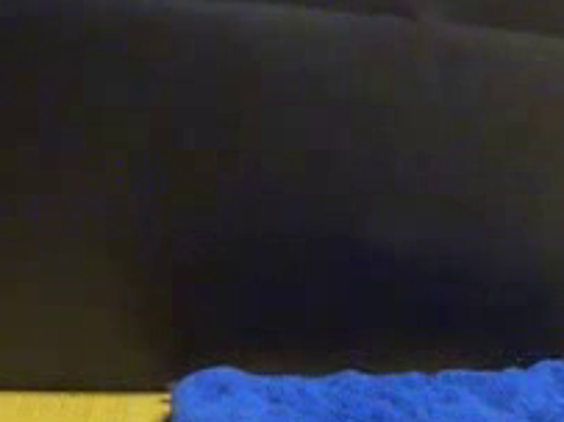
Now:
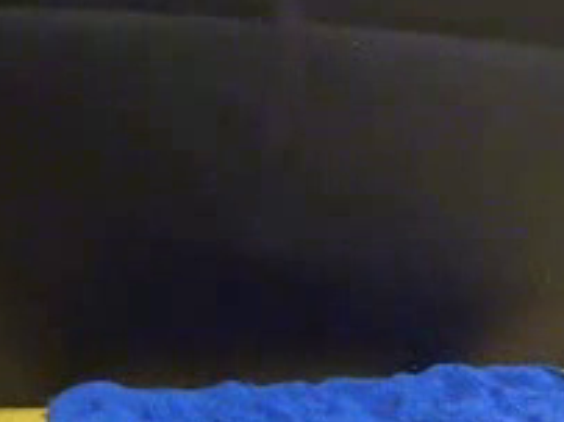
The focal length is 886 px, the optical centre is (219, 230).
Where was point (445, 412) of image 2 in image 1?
[558, 404]
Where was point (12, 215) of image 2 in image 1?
[153, 200]
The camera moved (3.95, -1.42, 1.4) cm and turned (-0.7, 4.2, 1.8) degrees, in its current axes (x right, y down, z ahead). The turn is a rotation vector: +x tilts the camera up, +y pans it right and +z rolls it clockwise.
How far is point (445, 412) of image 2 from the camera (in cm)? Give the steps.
In image 1: (558, 404)
Lens distortion: too large to triangulate
Depth: about 52.4 cm
